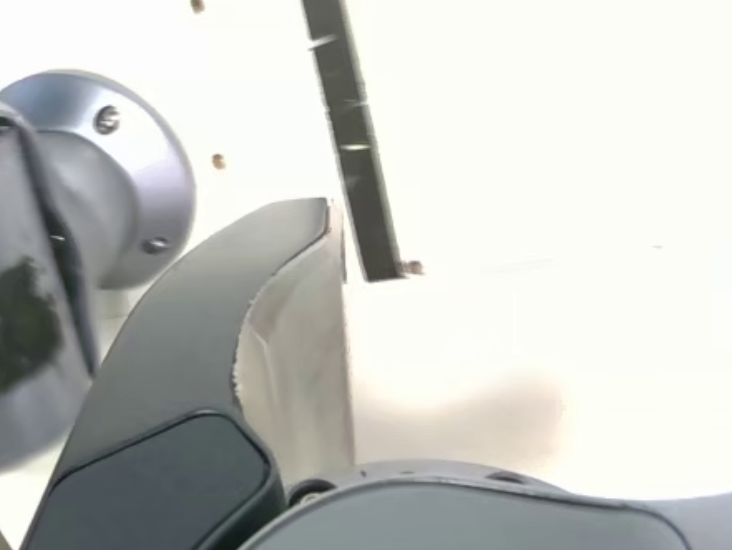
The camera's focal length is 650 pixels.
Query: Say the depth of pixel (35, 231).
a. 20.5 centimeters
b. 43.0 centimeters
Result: a.
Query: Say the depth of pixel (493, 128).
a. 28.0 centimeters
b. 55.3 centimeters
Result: a.
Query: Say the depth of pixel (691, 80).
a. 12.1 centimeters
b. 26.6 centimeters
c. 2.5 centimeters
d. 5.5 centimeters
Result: b.
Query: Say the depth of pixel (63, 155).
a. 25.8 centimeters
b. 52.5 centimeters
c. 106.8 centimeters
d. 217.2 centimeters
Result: a.
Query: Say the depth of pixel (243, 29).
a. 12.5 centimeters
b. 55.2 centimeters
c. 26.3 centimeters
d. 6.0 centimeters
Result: c.
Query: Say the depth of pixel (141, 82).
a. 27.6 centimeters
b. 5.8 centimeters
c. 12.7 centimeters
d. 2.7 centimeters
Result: a.
